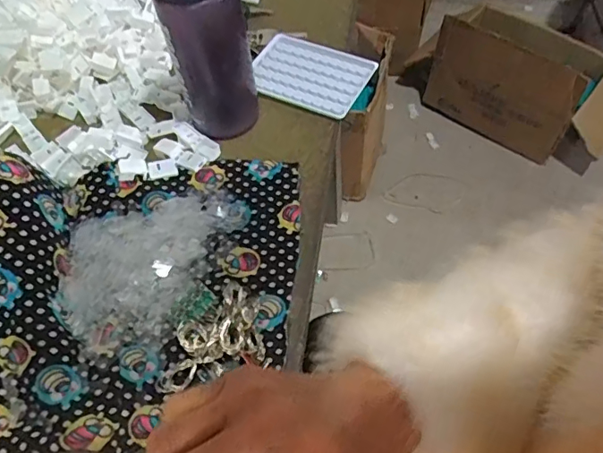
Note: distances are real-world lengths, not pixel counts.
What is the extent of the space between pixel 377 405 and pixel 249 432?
6.5cm

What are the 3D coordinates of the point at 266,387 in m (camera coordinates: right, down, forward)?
(-0.016, 0.073, 0.228)

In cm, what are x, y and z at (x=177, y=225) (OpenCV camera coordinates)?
(-11.1, -0.1, 44.7)

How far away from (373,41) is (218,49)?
35.49 inches

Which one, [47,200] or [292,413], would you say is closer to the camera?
[292,413]

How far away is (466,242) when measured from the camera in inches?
49.80

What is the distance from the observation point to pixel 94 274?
0.423 m

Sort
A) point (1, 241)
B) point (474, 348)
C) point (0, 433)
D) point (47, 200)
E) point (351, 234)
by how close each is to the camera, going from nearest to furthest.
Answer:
point (474, 348) < point (0, 433) < point (1, 241) < point (47, 200) < point (351, 234)

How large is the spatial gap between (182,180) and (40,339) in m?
0.188

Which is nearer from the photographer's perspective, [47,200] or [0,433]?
[0,433]

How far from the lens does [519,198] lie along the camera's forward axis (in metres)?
1.322

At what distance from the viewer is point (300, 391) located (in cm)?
23.1

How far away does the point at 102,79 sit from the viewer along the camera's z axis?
56.8 centimetres

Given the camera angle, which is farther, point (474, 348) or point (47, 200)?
point (47, 200)

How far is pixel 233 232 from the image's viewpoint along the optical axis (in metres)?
0.448

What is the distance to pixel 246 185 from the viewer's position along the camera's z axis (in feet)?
1.560

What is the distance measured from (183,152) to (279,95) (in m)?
0.123

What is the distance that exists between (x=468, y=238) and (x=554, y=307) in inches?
40.52

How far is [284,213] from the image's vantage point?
453 mm

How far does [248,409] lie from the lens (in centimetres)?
21.7

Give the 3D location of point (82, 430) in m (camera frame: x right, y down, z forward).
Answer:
(-0.153, 0.143, 0.351)

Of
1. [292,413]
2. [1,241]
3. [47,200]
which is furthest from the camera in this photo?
[47,200]

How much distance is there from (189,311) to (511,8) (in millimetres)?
1695
